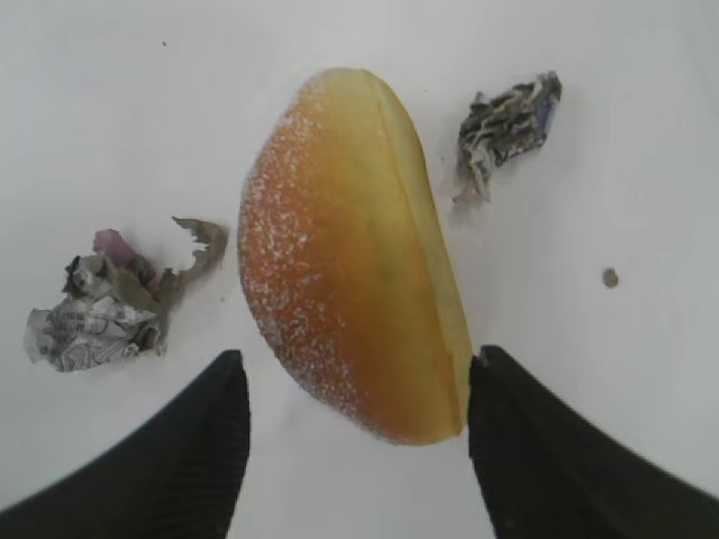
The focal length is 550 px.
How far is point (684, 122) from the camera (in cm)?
19.4
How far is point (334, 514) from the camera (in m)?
0.207
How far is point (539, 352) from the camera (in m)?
0.200
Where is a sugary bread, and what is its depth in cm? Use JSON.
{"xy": [348, 248], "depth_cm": 14.7}
